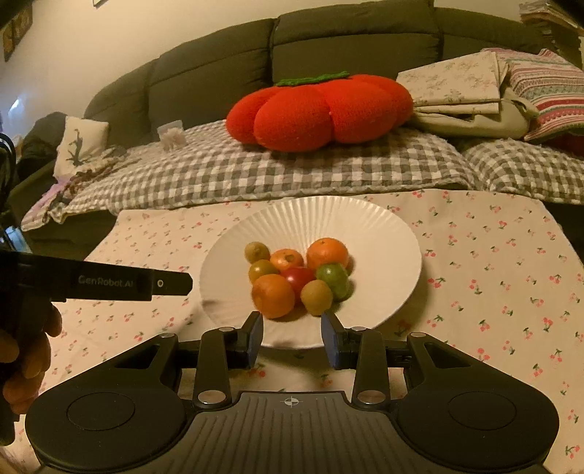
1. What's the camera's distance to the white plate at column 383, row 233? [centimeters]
27.4cm
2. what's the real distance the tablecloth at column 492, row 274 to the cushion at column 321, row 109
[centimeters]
32.4cm
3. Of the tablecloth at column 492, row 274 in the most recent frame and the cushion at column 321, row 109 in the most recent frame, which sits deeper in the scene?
the cushion
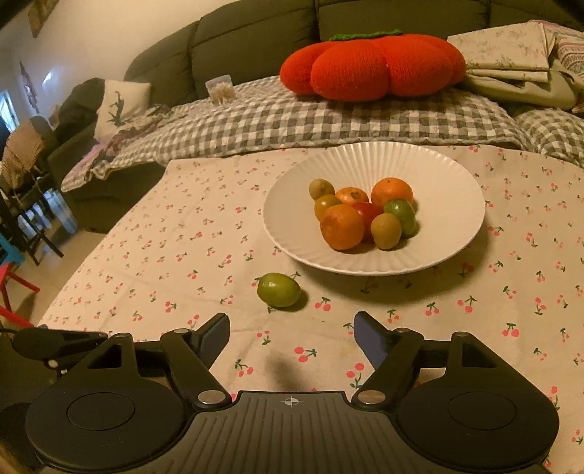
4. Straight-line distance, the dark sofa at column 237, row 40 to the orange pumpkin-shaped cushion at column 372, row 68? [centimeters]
80.7cm
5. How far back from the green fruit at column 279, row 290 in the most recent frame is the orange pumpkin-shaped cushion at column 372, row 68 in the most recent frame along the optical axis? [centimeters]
11.3cm
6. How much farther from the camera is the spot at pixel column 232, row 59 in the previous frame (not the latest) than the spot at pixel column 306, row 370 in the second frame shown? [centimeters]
62.9cm
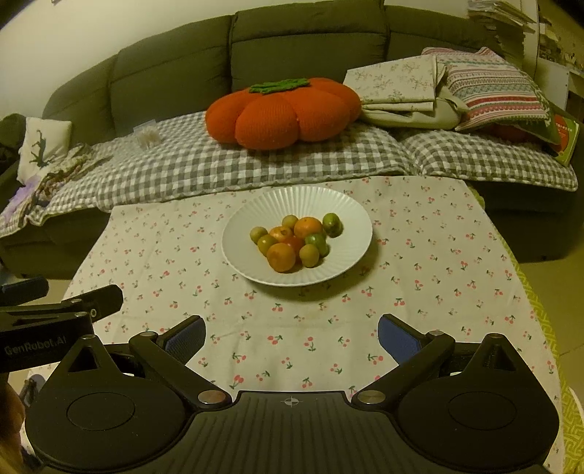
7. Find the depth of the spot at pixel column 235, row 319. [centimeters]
32.9cm
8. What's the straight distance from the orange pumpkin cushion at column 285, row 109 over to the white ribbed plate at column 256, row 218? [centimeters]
23.6cm
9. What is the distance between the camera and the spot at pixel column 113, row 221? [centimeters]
53.0cm
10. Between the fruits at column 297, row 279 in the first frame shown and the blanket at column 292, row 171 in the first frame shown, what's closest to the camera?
the fruits
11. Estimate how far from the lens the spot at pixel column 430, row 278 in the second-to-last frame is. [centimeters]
20.2cm
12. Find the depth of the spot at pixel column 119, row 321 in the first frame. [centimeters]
28.1cm
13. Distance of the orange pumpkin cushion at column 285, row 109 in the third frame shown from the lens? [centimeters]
48.1cm
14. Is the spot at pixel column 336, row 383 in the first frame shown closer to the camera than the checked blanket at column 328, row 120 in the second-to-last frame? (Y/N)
Y
